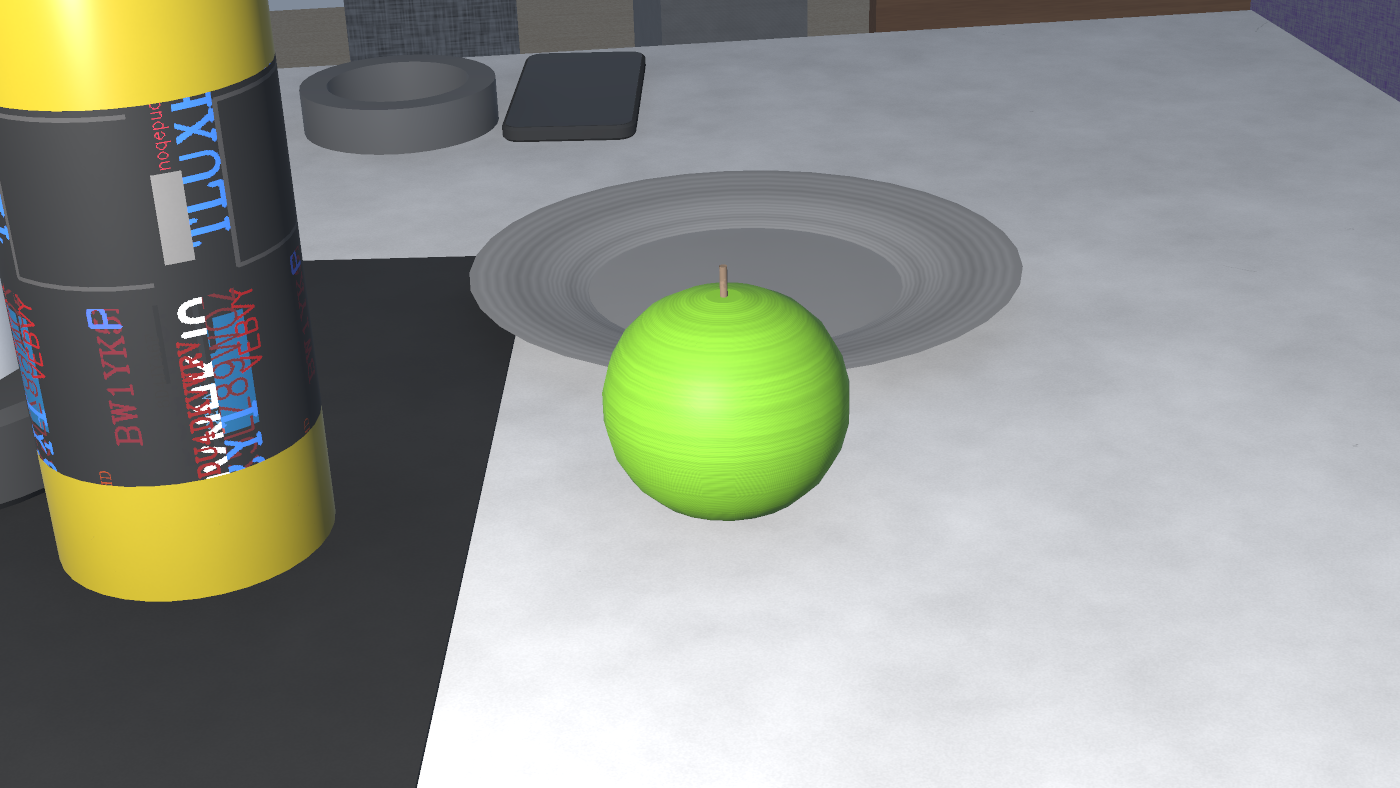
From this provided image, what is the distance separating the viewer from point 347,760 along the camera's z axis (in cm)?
48.5

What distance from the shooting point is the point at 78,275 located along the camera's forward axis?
513 mm

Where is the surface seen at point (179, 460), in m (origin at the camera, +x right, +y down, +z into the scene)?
(-0.153, 0.020, 0.540)

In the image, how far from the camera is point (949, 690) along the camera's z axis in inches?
20.05

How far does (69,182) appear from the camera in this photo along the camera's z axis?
501 millimetres

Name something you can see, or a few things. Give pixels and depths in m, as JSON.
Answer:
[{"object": "plate", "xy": [768, 235], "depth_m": 0.813}]

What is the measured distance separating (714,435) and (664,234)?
0.274m

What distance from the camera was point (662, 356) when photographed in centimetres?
56.2

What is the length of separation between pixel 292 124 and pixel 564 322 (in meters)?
0.353

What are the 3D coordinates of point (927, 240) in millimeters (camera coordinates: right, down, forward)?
(98, -66, 785)

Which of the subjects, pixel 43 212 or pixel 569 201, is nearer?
pixel 43 212

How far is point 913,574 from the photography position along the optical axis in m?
0.565

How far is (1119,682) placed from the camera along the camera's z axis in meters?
0.510

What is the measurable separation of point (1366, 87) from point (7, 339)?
28.71 inches

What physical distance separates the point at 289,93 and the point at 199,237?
56.2 cm

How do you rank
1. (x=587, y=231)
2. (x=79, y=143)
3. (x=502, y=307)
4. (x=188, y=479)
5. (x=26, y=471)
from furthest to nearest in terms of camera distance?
(x=587, y=231) → (x=502, y=307) → (x=26, y=471) → (x=188, y=479) → (x=79, y=143)

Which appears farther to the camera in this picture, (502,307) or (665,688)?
(502,307)

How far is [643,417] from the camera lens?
0.564 meters
